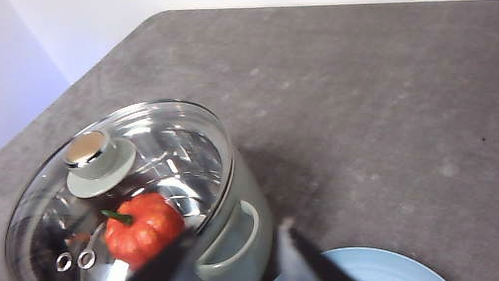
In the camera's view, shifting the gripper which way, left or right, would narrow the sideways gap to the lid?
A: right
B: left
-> B
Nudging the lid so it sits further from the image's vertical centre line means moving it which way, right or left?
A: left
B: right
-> A
